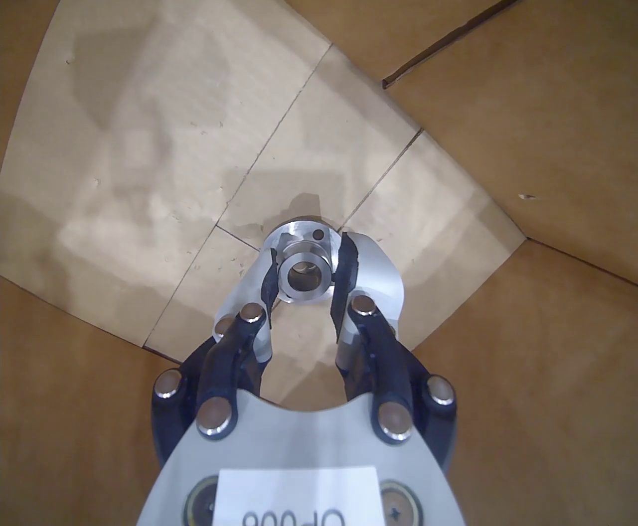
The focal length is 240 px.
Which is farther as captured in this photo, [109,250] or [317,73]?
[109,250]

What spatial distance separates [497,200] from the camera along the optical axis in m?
0.145

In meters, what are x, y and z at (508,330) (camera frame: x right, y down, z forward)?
(0.121, 0.047, 0.141)

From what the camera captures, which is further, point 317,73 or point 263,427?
point 317,73

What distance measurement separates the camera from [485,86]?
2.87 inches

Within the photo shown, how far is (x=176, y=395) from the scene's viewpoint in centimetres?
6.4

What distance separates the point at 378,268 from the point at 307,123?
3.33 inches

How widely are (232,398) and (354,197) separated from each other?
118mm

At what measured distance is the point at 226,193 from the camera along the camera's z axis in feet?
0.437

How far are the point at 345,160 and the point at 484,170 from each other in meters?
0.075

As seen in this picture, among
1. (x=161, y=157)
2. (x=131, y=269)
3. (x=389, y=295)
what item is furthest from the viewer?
(x=131, y=269)

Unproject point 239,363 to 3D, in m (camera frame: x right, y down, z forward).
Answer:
(-0.022, 0.033, 0.071)

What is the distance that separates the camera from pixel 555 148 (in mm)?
73

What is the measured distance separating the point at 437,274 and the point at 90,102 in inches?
8.85

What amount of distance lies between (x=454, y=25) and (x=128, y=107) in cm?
14.0

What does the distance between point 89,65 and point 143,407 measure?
18.7 cm

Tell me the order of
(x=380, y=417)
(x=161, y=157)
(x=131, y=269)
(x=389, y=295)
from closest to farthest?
(x=380, y=417), (x=389, y=295), (x=161, y=157), (x=131, y=269)

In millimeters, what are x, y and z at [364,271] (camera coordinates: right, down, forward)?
(22, 8, 101)

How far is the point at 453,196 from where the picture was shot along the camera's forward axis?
146mm

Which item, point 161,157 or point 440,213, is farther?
point 440,213

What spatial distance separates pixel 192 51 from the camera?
0.107 m

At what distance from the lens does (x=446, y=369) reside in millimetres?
161

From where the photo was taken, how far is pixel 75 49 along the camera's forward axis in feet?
0.320
